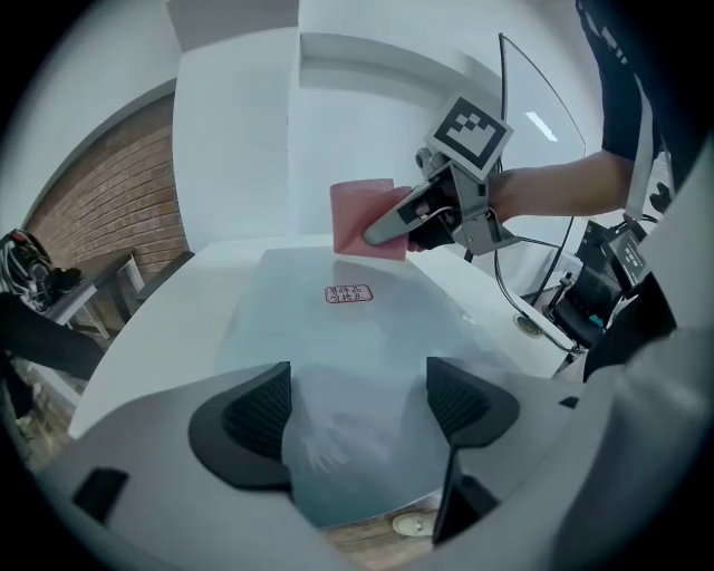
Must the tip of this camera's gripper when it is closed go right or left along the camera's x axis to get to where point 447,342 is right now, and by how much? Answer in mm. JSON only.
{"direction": "right", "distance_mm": 59}

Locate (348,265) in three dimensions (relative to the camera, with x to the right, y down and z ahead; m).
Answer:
(-0.012, -0.019, 0.184)

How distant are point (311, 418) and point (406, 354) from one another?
0.071 m

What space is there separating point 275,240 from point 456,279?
0.537m

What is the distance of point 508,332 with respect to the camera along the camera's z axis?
21.9 cm

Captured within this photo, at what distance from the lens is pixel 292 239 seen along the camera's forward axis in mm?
511

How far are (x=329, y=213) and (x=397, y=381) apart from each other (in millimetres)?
558

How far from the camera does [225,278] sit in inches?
11.58

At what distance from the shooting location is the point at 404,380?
95 mm

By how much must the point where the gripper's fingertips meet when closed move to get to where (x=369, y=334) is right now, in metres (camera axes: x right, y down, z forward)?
(-0.001, -0.017, 0.007)

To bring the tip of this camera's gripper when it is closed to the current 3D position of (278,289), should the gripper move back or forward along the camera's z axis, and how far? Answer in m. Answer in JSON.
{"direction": "forward", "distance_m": 0.030}

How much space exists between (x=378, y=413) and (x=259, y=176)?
0.618m

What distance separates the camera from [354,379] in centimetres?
9.5

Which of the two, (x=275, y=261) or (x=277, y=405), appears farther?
(x=275, y=261)

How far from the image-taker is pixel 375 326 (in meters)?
0.122

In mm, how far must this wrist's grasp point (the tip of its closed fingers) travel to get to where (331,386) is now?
33

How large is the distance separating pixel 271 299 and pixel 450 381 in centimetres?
13.7

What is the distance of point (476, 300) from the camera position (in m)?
0.298

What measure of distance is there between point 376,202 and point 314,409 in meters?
0.193

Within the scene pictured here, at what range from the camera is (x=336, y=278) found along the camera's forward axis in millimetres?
157

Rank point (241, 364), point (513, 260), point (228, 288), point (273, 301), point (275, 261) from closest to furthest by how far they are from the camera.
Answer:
point (241, 364) < point (273, 301) < point (275, 261) < point (228, 288) < point (513, 260)

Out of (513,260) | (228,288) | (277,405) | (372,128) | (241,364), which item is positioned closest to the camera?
(277,405)

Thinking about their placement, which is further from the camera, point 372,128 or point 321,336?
point 372,128

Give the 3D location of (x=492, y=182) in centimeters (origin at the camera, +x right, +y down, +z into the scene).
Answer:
(14.6, -11.1, 13.9)

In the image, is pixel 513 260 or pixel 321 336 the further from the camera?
pixel 513 260

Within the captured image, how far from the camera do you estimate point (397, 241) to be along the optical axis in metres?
0.205

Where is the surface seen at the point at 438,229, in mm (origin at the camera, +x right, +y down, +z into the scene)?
(101, -69, 197)
